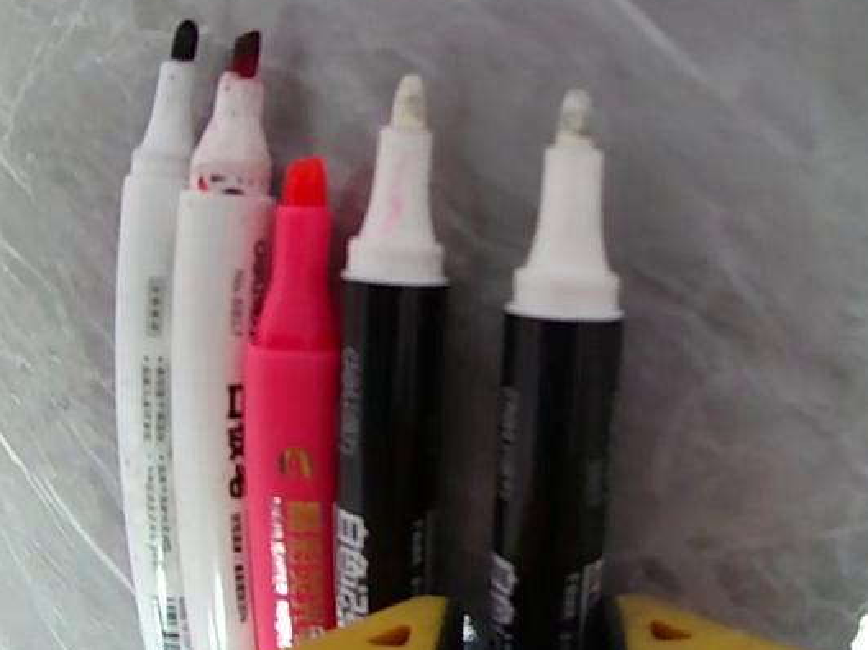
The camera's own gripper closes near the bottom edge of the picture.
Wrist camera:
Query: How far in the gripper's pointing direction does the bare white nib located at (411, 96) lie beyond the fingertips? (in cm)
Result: Around 3.5 centimetres to go.
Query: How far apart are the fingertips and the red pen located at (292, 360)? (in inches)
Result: 2.0 inches in a straight line.
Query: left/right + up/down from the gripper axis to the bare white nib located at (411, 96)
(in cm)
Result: Go 1.9 centimetres left and 6.5 centimetres up.
